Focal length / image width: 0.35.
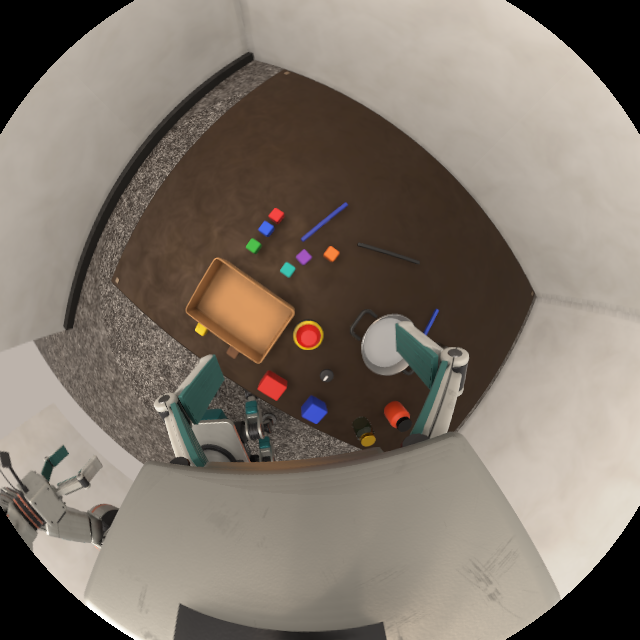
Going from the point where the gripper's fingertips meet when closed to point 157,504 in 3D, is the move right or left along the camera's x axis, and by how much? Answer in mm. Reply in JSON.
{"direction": "left", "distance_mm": 29}

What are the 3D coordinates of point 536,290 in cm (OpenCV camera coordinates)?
(213.9, -29.1, 144.6)

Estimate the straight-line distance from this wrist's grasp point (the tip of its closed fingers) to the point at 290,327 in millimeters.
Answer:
381

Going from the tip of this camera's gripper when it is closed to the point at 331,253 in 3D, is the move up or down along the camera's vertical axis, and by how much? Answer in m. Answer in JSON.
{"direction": "up", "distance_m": 0.179}

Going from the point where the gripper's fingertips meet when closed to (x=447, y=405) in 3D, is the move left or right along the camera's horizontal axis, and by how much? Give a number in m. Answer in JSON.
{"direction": "right", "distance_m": 0.068}

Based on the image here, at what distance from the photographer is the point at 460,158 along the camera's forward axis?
102.2 cm

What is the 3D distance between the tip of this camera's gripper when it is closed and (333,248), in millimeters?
381

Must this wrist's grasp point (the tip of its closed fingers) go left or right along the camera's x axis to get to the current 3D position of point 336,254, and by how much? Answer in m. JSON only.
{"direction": "right", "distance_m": 0.050}

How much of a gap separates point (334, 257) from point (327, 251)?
2.1 centimetres

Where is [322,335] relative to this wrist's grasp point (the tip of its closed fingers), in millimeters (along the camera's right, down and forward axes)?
(18, 11, 369)

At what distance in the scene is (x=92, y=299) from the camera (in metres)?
1.087

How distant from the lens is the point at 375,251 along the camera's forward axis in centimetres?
53.5

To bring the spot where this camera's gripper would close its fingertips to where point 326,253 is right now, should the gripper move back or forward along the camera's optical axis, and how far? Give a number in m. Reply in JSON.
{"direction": "forward", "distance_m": 0.327}

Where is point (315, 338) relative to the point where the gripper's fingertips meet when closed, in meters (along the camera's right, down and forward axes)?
(0.001, 0.017, 0.346)

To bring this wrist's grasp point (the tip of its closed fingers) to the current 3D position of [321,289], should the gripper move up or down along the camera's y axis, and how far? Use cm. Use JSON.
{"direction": "up", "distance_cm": 10.0}

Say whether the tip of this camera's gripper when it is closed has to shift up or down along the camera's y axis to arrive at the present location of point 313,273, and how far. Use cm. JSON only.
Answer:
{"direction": "up", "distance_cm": 13.8}

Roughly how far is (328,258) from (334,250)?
2.3cm

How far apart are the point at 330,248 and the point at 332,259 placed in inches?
1.03

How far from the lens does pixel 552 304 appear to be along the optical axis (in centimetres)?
128.0

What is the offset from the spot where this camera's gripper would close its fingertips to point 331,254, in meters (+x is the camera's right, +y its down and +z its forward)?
(0.038, -0.177, 0.328)
